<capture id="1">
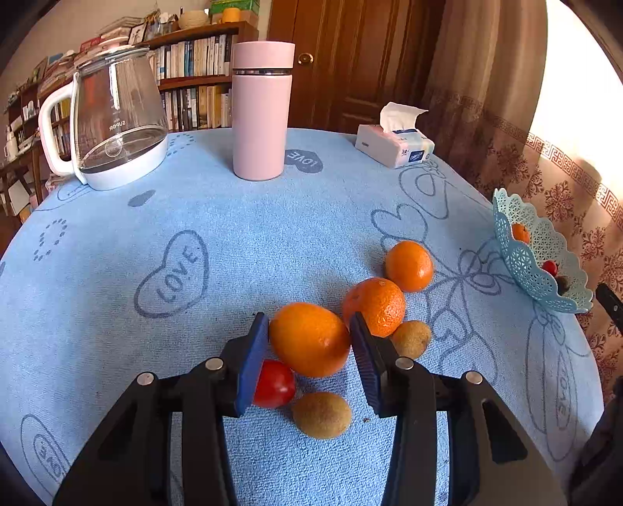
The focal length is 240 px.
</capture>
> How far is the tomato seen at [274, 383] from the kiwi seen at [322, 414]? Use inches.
around 1.1 inches
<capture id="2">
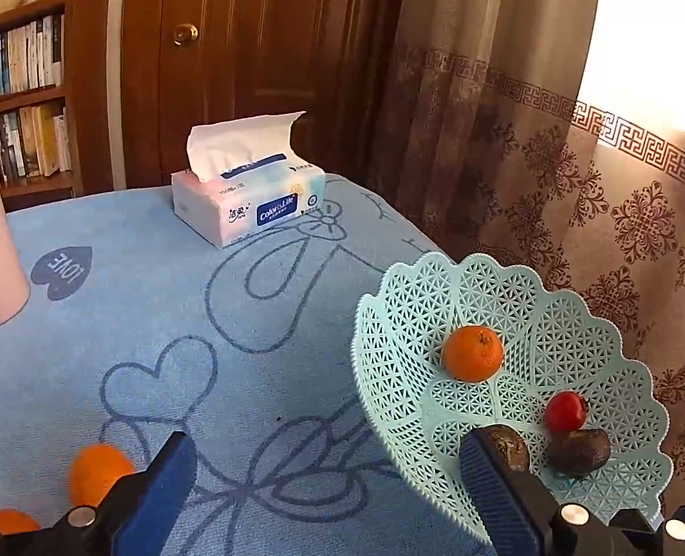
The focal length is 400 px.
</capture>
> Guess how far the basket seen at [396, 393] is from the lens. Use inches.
around 8.8 inches
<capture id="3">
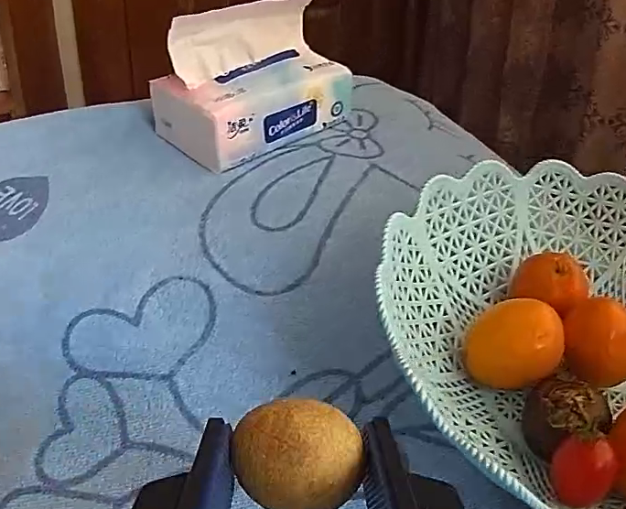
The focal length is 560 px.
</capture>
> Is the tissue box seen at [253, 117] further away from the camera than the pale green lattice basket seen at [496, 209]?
yes
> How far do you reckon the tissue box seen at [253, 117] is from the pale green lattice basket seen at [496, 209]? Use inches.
around 6.9 inches
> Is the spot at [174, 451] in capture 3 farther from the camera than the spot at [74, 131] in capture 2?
no
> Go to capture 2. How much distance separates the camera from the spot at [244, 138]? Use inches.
around 13.9 inches
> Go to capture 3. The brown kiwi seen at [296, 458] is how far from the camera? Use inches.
around 4.1 inches
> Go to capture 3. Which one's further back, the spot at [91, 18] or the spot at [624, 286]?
the spot at [91, 18]
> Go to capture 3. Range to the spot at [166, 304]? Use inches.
around 10.6 inches
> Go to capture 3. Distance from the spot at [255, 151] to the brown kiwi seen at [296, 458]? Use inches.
around 12.0 inches
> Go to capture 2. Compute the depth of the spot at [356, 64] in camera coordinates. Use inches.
around 43.3 inches
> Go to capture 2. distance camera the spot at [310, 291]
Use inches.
around 11.8 inches
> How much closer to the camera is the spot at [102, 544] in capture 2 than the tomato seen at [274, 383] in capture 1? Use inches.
1.8 inches
